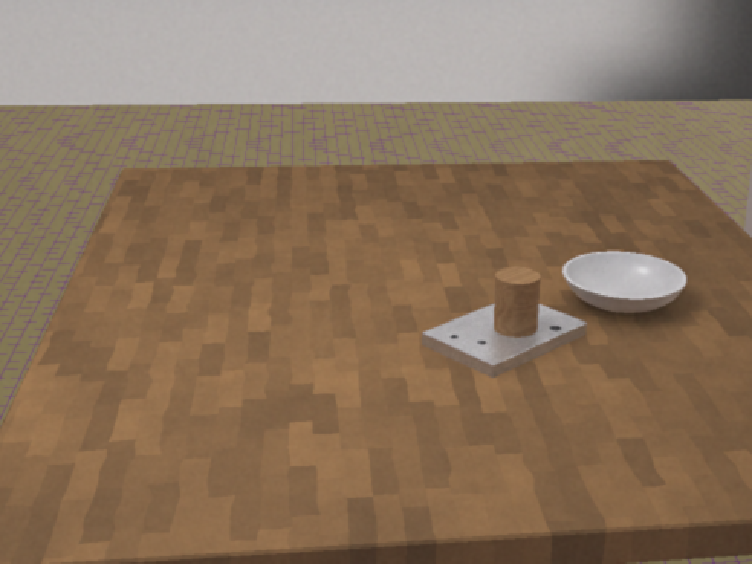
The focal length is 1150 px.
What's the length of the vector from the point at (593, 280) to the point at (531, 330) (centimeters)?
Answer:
16.3
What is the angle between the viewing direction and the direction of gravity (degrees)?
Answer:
67
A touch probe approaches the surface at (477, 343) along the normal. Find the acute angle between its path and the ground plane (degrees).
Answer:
89
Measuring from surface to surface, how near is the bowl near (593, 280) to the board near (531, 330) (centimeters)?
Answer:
3.1
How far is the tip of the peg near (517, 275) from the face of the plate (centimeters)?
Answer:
5.3
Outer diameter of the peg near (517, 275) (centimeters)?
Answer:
4.1
